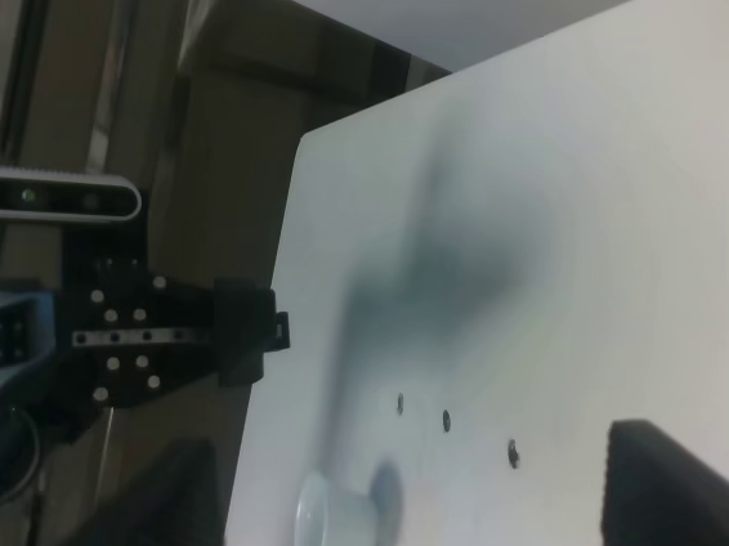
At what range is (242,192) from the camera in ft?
5.186

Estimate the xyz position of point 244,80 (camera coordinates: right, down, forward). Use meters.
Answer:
(-0.236, -0.377, 1.545)

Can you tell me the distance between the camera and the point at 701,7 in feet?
0.874

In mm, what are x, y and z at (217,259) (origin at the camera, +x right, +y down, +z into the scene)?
(-297, -27, 1591)

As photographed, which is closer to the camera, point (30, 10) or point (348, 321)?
point (348, 321)

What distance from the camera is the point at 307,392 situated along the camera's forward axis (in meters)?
0.626

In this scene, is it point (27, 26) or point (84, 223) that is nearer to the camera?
point (84, 223)

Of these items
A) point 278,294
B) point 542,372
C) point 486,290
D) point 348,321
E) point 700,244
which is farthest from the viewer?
point 278,294

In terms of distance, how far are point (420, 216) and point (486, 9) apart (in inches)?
12.17

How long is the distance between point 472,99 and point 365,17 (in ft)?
1.350

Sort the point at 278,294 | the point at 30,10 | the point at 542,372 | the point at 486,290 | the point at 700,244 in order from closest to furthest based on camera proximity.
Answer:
1. the point at 700,244
2. the point at 542,372
3. the point at 486,290
4. the point at 278,294
5. the point at 30,10

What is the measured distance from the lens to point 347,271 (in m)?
0.586

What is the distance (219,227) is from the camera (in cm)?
158.1

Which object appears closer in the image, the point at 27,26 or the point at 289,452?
the point at 289,452

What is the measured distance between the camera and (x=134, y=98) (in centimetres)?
156.4

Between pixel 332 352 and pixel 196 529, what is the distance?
0.469m

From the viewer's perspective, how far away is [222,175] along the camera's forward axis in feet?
5.133

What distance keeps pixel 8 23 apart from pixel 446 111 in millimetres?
1344

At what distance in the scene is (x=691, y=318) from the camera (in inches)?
9.81

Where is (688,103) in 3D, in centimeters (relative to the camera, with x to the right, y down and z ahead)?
(11.0, -5.8, 26.6)

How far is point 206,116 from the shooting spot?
5.041ft

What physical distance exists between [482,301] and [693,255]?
0.454ft

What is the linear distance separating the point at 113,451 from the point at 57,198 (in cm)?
127.0
